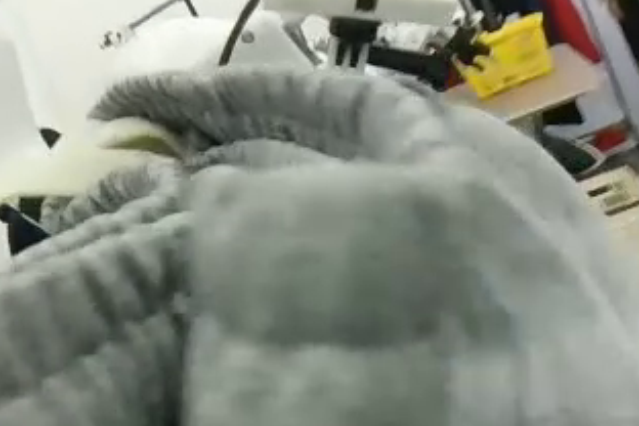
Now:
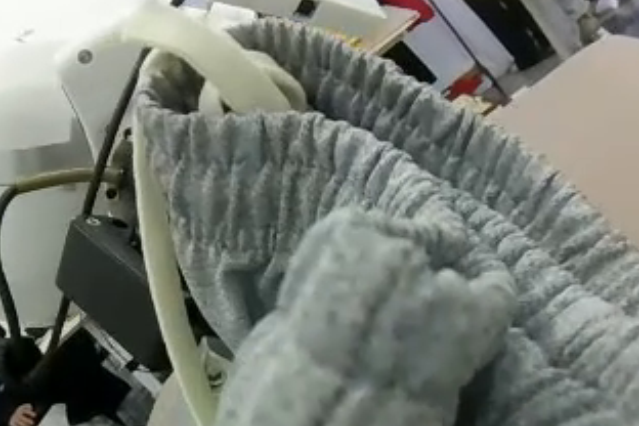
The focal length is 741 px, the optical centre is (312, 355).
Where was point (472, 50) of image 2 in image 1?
[625, 102]
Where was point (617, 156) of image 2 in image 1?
out of view
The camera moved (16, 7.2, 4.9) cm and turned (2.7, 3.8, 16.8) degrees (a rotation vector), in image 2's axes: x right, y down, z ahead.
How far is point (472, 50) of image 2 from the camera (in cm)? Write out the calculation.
In image 1: (625, 102)
Lens distortion: too large to triangulate
Depth ≈ 404.4 cm
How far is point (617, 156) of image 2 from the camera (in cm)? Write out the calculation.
In image 1: out of view, so can't triangulate
Depth ≈ 43.5 cm
